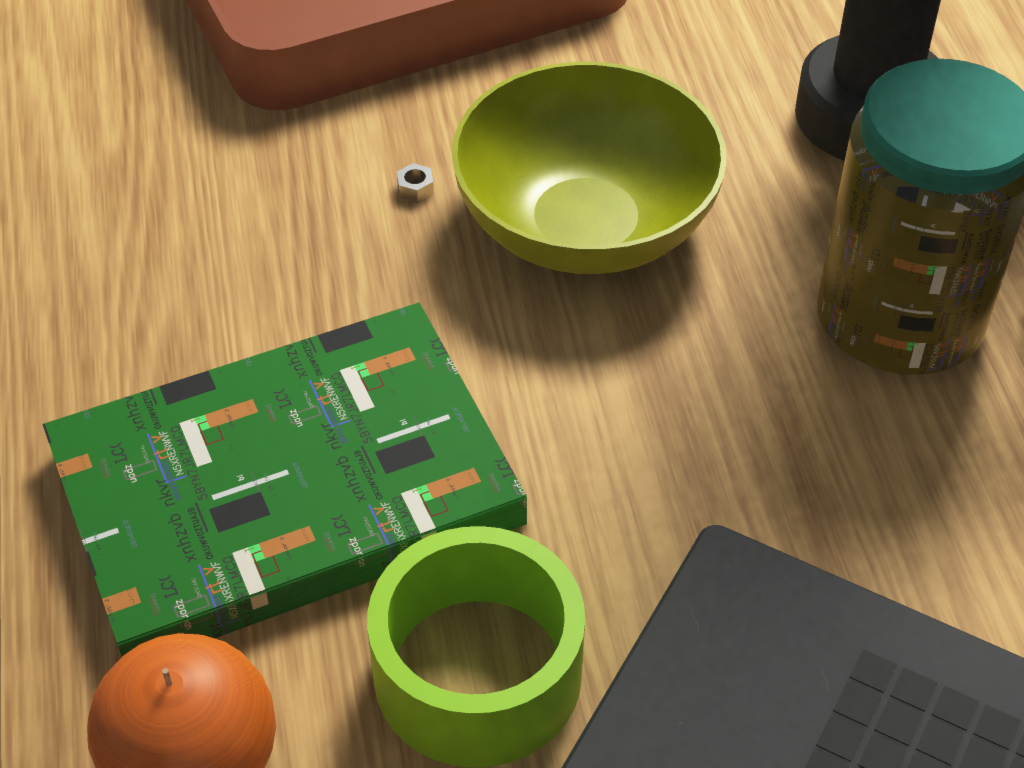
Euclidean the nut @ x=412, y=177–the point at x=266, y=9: 0.180 m
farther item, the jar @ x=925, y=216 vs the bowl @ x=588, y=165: The bowl
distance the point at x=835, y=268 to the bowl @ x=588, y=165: 0.177 m
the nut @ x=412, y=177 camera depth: 0.974 m
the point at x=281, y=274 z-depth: 0.931 m
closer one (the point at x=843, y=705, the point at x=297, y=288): The point at x=843, y=705
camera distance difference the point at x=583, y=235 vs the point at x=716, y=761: 0.212 m
